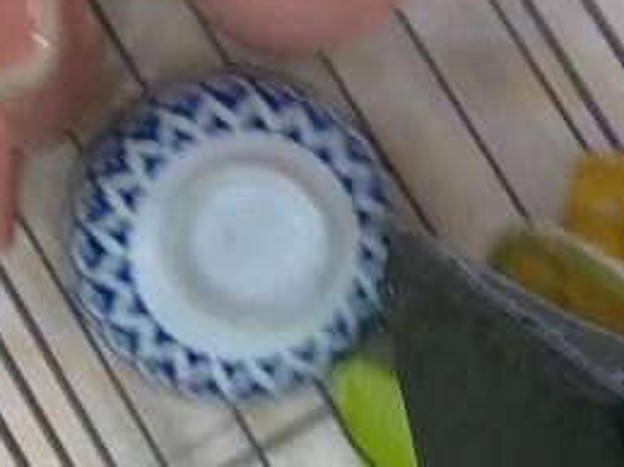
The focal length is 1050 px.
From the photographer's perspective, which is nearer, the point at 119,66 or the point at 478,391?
the point at 478,391

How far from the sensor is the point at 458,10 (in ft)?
1.314

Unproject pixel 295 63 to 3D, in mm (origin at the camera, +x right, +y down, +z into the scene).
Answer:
(-7, -63, 391)

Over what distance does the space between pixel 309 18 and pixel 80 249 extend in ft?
0.333

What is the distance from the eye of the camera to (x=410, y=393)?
0.482 feet

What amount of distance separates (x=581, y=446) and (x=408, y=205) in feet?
0.988

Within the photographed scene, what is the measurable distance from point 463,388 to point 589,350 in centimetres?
2.1

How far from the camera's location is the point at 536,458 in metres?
0.109

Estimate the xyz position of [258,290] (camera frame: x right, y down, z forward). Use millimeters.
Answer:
(-17, 16, 315)

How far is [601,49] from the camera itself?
16.14 inches

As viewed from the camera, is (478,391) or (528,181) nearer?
(478,391)

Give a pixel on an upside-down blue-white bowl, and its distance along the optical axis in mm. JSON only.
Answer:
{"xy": [234, 232], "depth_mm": 313}

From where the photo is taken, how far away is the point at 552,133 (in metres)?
0.408

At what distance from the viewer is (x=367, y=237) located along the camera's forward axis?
33.1 cm

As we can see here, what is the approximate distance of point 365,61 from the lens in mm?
395

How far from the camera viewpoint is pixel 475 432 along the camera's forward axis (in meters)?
0.124

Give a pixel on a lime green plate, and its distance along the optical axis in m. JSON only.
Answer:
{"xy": [384, 448], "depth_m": 0.345}

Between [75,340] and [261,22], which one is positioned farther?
[75,340]

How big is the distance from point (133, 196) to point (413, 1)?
0.144m
